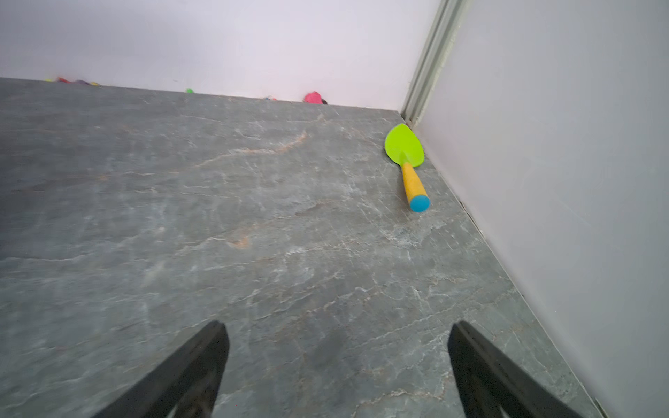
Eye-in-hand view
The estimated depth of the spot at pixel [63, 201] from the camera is 24.2 cm.
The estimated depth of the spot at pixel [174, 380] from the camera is 6.6 cm.
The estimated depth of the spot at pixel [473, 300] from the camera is 26.2 cm.
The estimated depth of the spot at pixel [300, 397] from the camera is 17.9 cm.
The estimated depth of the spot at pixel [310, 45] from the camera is 41.8 cm.
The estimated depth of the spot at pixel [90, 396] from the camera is 15.8 cm.
